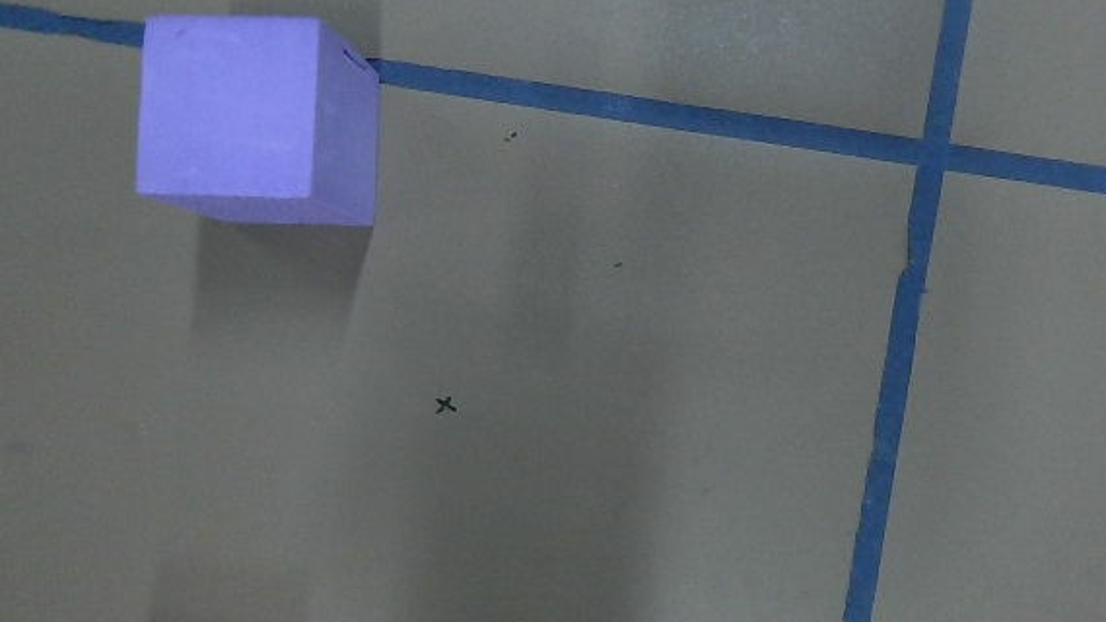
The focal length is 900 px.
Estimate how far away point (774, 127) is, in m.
0.339
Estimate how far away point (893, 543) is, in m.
0.330
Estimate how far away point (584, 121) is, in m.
0.343
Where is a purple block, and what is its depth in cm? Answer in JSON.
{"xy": [261, 105], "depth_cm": 29.0}
